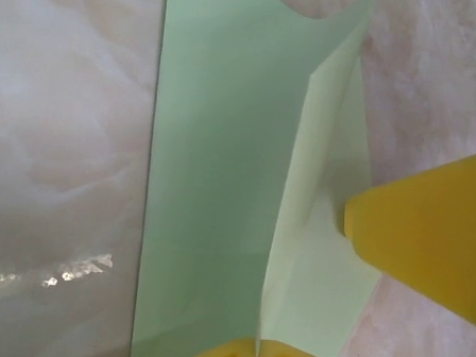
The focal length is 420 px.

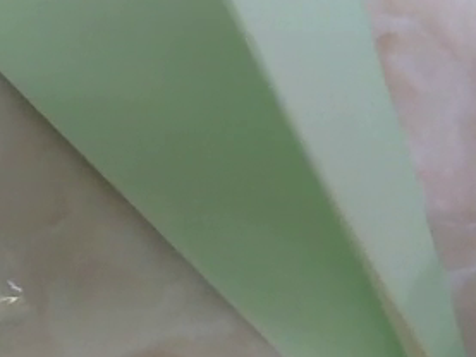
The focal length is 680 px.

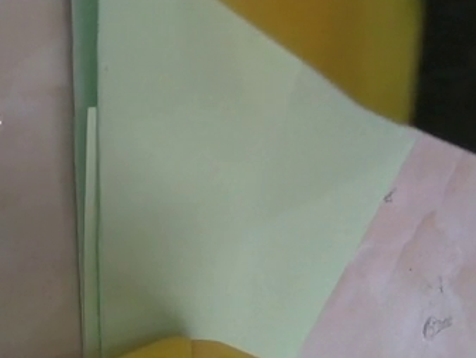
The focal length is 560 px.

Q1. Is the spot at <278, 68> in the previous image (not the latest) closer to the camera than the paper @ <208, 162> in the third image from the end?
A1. No.

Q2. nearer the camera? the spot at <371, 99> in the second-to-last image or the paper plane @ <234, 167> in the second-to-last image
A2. The paper plane @ <234, 167> in the second-to-last image.

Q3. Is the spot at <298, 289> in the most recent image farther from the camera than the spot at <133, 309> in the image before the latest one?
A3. No.

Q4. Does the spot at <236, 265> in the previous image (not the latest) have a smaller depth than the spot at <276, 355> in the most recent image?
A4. No.

